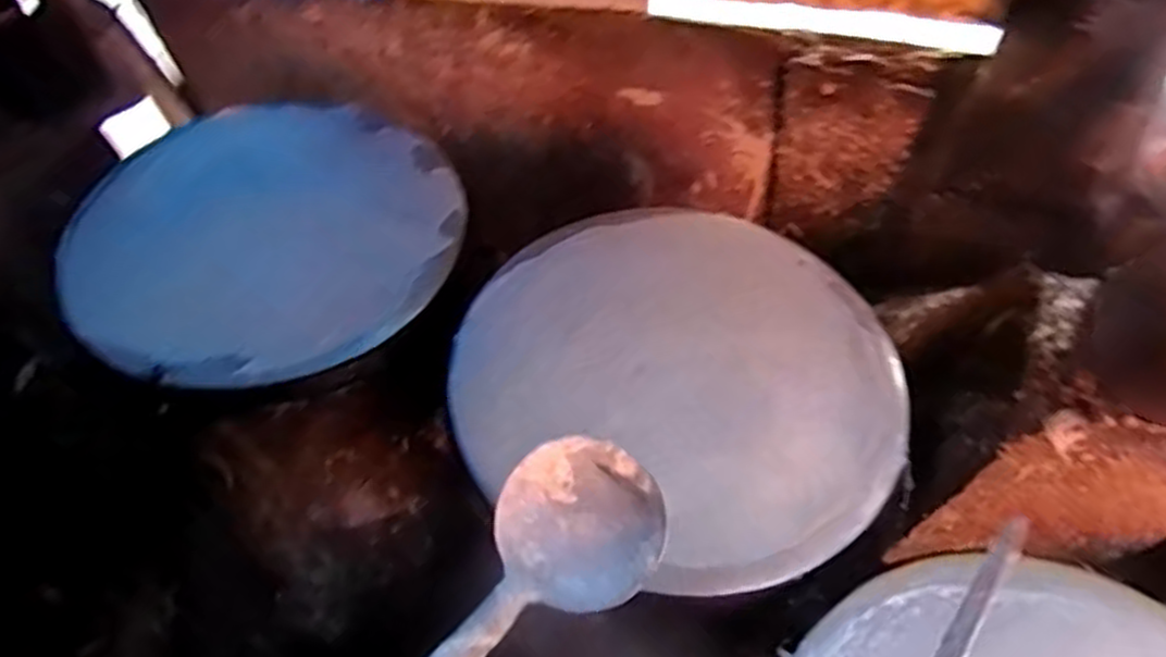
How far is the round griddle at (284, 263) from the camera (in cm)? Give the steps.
Edges: (56, 247), (459, 245)
Actual size ≈ 39.2 cm
Apparent size = √((459 - 56)² + (247 - 245)²) = 403 px
Focal length ≈ 820 px
Distance = focal length · actual size / apparent size = 820 · 39.2 / 403 = 79.8 cm
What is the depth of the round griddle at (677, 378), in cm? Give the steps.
Edges: (449, 401), (908, 401)
Actual size ≈ 39.1 cm
Apparent size = 908 - 449 = 459 px
Distance = focal length · actual size / apparent size = 820 · 39.1 / 459 = 69.9 cm
